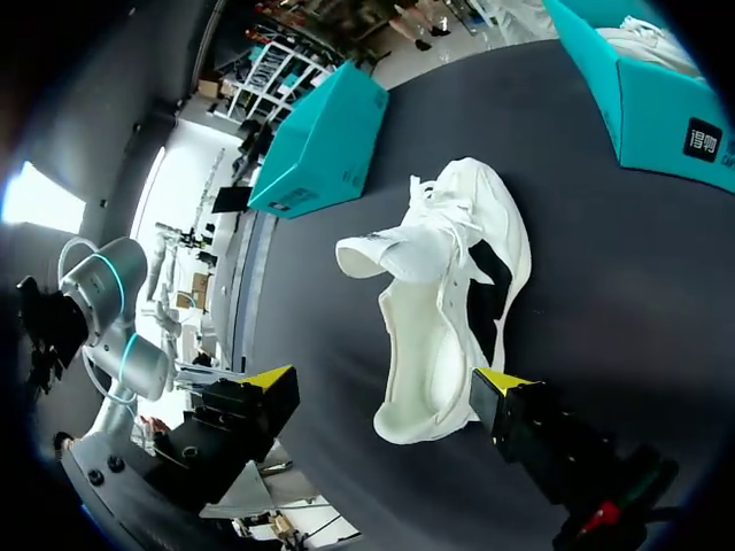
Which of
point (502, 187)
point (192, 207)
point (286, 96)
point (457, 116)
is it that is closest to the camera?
point (502, 187)

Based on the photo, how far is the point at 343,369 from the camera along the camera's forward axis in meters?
0.386

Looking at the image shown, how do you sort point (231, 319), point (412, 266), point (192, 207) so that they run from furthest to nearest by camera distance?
point (192, 207) → point (231, 319) → point (412, 266)

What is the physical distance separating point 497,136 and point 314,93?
1.589 ft

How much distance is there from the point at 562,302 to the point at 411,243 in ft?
0.530

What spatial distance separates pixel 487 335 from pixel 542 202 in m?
0.159

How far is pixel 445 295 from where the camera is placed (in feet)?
0.519

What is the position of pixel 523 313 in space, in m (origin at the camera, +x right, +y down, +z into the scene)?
(0.138, 0.032, 0.214)

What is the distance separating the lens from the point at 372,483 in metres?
0.294

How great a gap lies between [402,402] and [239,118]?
5092 mm

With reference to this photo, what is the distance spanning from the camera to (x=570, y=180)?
188 mm

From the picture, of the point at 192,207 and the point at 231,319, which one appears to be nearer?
the point at 231,319

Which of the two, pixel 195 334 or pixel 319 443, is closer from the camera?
pixel 319 443

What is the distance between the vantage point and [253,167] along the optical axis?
2.781m

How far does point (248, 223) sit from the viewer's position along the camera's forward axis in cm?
120.4

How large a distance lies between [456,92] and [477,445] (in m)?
0.531

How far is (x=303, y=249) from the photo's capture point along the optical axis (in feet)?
1.867

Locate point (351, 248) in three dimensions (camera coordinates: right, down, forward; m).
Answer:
(-0.021, -0.021, 0.149)

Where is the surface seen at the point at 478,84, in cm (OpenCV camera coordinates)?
(15.8, -33.9, 28.6)

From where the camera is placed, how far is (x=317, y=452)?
0.407 m

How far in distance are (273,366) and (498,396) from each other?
2.186 ft

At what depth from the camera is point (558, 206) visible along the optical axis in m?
0.198

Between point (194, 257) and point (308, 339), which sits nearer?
point (308, 339)
